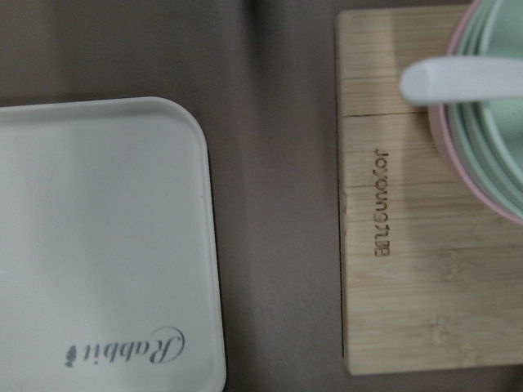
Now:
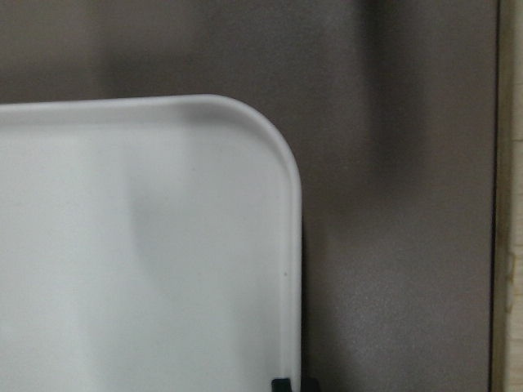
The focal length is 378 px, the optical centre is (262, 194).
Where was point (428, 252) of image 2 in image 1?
[296, 197]
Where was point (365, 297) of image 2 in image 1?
[254, 232]
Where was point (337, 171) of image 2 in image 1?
[231, 138]
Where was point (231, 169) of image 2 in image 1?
[154, 135]
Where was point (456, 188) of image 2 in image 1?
[313, 151]
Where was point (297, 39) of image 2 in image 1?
[202, 43]
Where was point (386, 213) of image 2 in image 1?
[267, 169]
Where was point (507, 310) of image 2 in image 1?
[344, 233]
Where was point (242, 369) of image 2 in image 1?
[162, 289]
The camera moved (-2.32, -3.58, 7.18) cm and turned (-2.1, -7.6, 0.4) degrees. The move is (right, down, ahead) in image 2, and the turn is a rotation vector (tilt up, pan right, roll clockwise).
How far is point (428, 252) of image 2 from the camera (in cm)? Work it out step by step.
In image 1: (296, 197)
Lens distortion: small
With the camera's turn undone = (296, 197) rotated by (2.1, 7.6, -0.4) degrees = (347, 183)
Disparity in x = 347 - 428 = -81 px
Pixels from centre = 347 - 262 = 85 px
Depth = (focal length × move right - pixels from centre × move ahead) / disparity = (378 × (-2.32) - 85 × 7.18) / (-81) = (-876.96 - 610.3) / (-81) = -1487.26 / (-81) = 18.4 cm
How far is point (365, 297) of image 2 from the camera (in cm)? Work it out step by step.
In image 1: (254, 232)
Lens distortion: small
With the camera's turn undone = (254, 232) rotated by (2.1, 7.6, -0.4) degrees = (304, 218)
Disparity in y = 218 - 297 = -79 px
Pixels from centre = 218 - 194 = 24 px
Depth = (focal length × move down - pixels from centre × move ahead) / disparity = (378 × (-3.58) - 24 × 7.18) / (-79) = (-1353.24 - 172.32) / (-79) = -1525.56 / (-79) = 19.3 cm
